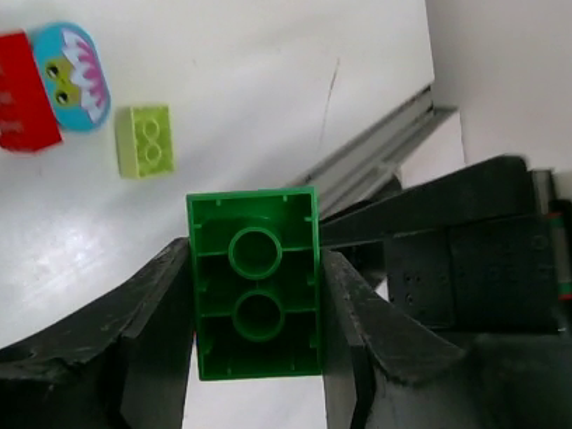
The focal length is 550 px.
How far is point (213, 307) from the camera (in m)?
0.14
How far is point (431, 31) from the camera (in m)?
0.76
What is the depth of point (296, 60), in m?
0.51
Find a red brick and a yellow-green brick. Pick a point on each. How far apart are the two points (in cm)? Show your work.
Red brick: pixel (10, 94), depth ≈ 28.7 cm
Yellow-green brick: pixel (143, 140), depth ≈ 36.7 cm
Offset across the image ≈ 5.3 cm
Depth offset = 36.7 - 28.7 = 8.0 cm
Straight-line distance = √(offset across the image² + depth offset²) = √(5.3² + 8.0²) = 9.6 cm
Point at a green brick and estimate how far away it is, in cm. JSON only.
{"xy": [255, 303], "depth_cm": 14.4}
